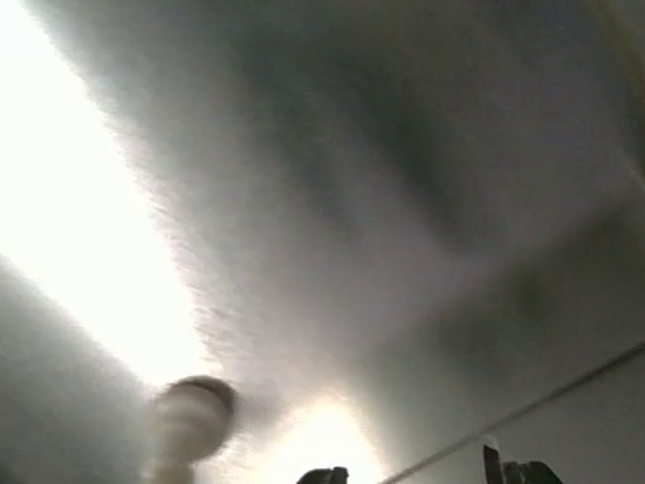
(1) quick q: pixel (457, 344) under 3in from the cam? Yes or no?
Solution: no
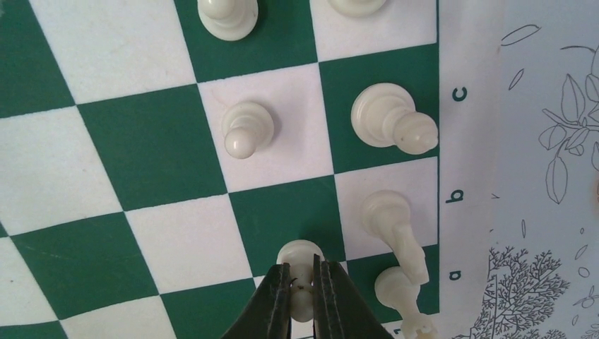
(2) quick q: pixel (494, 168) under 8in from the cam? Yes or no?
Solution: yes
